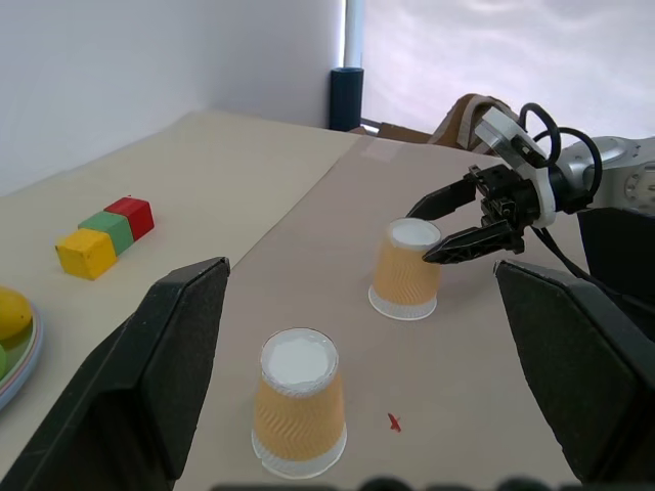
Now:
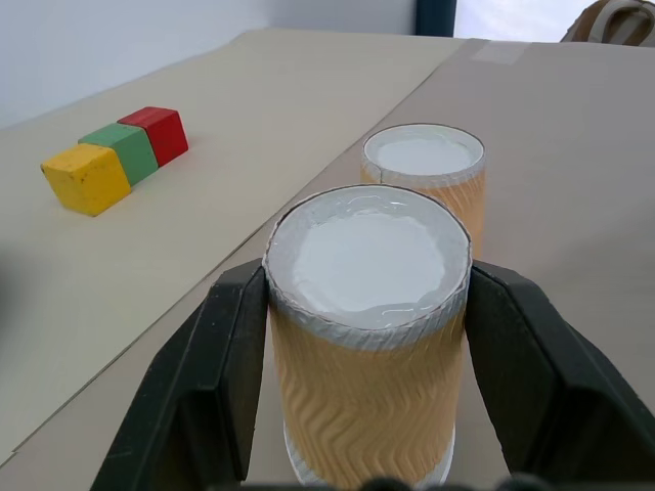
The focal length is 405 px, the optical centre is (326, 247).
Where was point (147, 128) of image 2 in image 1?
[129, 216]
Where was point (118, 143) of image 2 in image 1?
[110, 229]
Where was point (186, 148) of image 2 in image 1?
[153, 226]
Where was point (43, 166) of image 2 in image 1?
[58, 246]
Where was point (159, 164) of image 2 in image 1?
[134, 239]
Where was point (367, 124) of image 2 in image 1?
[285, 210]
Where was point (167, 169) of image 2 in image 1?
[140, 242]
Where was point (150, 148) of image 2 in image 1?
[130, 229]
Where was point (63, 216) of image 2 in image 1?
[68, 280]
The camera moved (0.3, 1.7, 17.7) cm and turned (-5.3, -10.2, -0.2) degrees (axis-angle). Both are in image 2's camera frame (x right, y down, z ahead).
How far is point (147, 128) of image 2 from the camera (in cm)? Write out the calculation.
In image 1: (129, 216)
Lens distortion: small
With the camera's turn undone = (129, 216) rotated by (5.3, 10.2, 0.2) degrees = (210, 181)
Shift in x = 210 - 147 = 63 px
Pixels from centre = 210 - 326 = -116 px
Depth = (focal length · move right - pixels from centre · move ahead) / shift = (405 · 0.3 - (-116) · 17.7) / 63 = (121.5 - (-2053.2)) / 63 = 2174.7 / 63 = 34.5 cm
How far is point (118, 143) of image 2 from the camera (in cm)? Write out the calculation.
In image 1: (110, 229)
Lens distortion: small
With the camera's turn undone = (110, 229) rotated by (5.3, 10.2, 0.2) degrees = (194, 193)
Shift in x = 194 - 118 = 76 px
Pixels from centre = 194 - 326 = -132 px
Depth = (focal length · move right - pixels from centre · move ahead) / shift = (405 · 0.3 - (-132) · 17.7) / 76 = (121.5 - (-2336.4)) / 76 = 2457.9 / 76 = 32.3 cm
